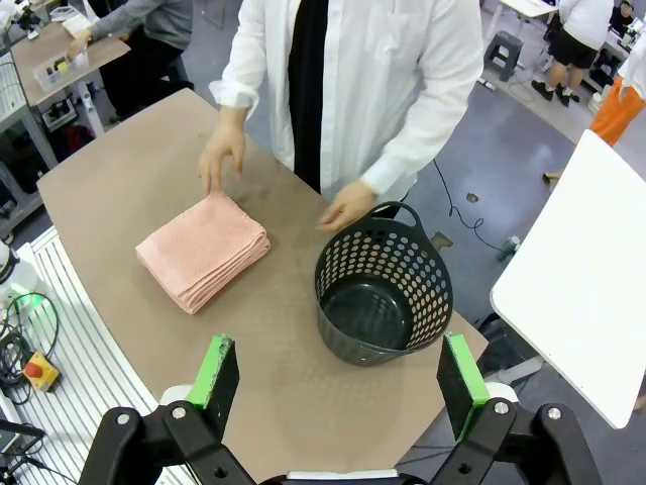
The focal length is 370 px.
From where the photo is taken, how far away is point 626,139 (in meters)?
2.83

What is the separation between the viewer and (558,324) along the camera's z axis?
81.2 centimetres

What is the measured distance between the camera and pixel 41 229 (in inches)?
69.36

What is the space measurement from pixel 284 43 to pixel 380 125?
26.9 cm

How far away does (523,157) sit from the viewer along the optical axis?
8.021 feet

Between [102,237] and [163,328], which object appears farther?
[102,237]

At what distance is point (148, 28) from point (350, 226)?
77.46 inches

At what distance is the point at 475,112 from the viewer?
8.669 feet

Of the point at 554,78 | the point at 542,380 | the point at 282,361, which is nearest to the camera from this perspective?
the point at 282,361

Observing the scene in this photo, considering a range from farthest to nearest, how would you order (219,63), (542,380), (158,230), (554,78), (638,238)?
1. (554,78)
2. (219,63)
3. (542,380)
4. (638,238)
5. (158,230)

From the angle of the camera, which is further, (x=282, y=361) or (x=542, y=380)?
(x=542, y=380)

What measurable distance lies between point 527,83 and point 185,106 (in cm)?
349.2

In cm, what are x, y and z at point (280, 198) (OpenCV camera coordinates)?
(-11.2, -12.8, 90.1)

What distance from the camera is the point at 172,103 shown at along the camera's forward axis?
1053 millimetres

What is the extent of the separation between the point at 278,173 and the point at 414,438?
2.340ft

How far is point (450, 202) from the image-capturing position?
2127 millimetres

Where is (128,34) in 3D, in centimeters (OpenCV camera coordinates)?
(-115.0, -125.8, 165.5)

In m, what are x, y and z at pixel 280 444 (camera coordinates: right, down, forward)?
(-0.085, 0.368, 0.623)

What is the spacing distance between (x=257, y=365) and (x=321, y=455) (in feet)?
0.72

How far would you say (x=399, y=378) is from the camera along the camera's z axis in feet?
2.33

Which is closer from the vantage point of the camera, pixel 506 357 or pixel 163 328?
pixel 163 328

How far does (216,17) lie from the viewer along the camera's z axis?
10.061ft

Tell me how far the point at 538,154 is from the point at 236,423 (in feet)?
9.39
